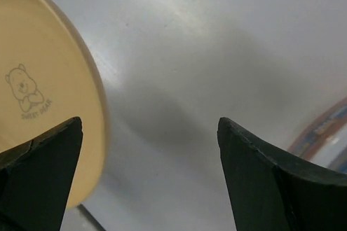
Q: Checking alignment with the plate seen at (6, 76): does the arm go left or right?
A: Left.
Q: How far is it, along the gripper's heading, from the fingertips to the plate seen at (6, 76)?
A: 0.072 m.
